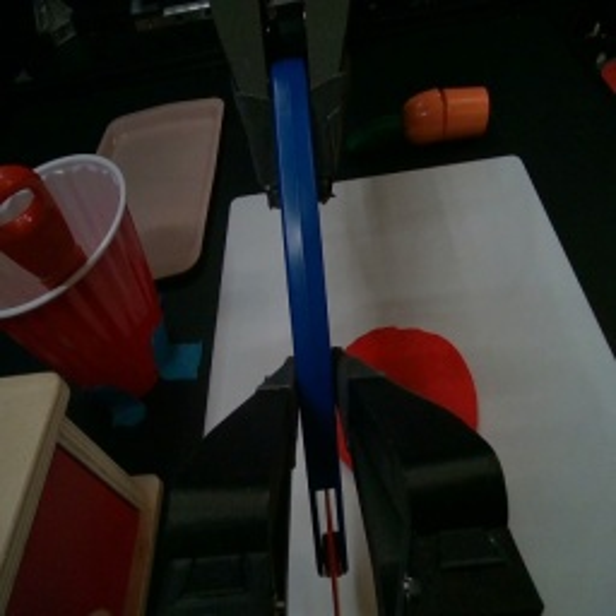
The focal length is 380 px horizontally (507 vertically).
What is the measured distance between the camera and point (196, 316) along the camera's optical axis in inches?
12.24

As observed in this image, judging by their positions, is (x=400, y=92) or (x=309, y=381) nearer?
(x=309, y=381)

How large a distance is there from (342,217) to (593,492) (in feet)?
0.747

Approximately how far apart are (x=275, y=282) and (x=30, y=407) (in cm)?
18.4

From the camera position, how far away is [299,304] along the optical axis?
11.9cm

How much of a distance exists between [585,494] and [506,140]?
0.833 feet

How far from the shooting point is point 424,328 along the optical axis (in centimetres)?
27.0

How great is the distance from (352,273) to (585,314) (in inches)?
6.48

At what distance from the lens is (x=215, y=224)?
1.194ft

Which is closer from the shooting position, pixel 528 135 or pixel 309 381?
pixel 309 381

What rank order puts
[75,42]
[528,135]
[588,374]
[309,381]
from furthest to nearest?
[75,42] → [528,135] → [588,374] → [309,381]

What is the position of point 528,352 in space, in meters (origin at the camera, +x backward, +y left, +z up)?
(-0.249, -0.145, -0.021)

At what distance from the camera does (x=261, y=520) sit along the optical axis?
0.070 m

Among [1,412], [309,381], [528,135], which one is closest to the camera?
[309,381]

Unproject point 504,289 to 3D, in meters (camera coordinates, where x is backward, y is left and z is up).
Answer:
(-0.275, -0.143, 0.011)

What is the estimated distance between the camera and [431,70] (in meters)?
0.439

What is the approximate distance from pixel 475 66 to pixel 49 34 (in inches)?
25.05

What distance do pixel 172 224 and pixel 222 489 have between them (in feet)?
1.107

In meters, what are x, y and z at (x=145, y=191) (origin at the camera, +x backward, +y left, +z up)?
(-0.406, 0.177, 0.097)

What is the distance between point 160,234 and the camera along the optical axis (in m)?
0.369

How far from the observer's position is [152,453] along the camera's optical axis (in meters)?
0.258

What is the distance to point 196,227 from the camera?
0.366 meters
